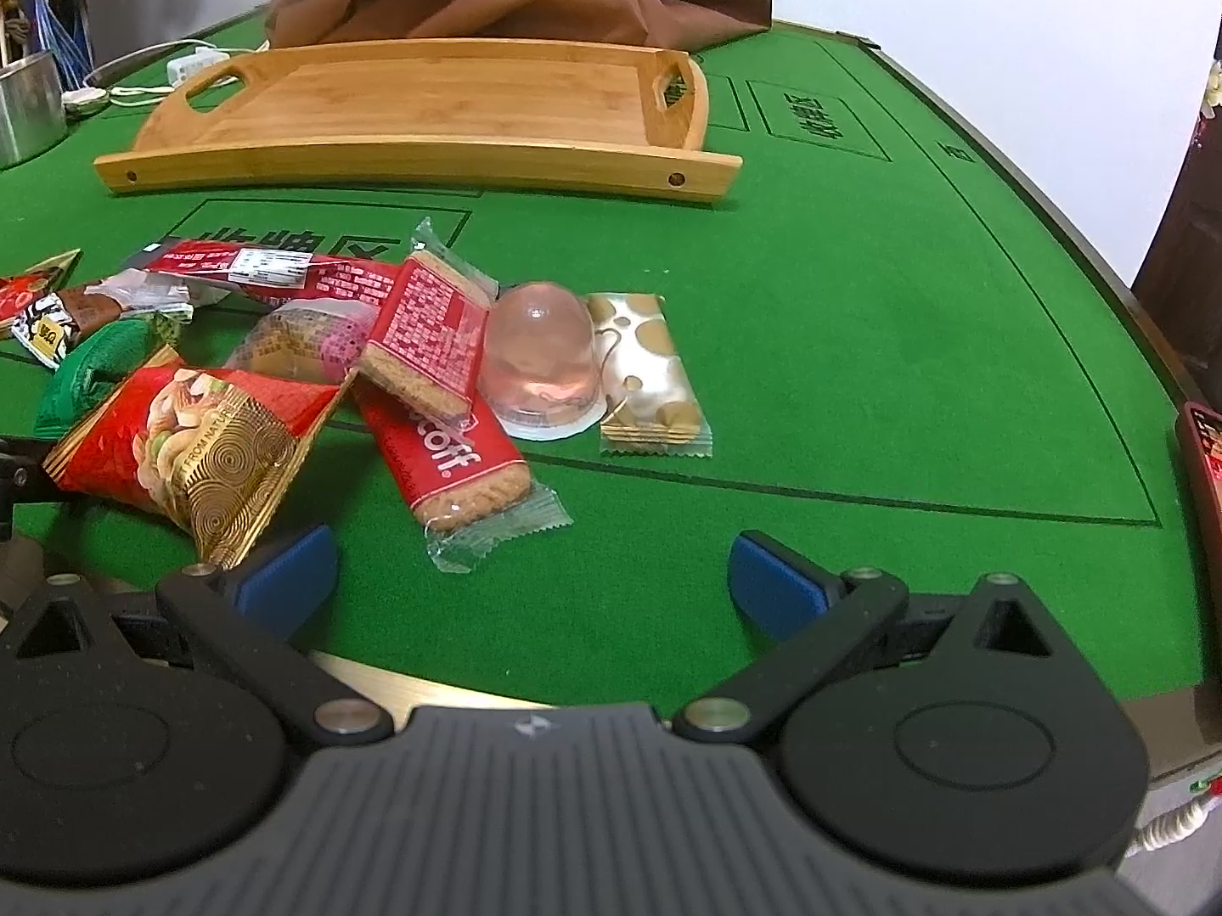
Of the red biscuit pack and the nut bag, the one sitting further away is the red biscuit pack.
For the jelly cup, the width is 3.6 cm.
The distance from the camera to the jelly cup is 18.4 cm.
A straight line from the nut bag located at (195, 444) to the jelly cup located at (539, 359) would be 9.8 cm long.
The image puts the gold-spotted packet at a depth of 19.2 cm.
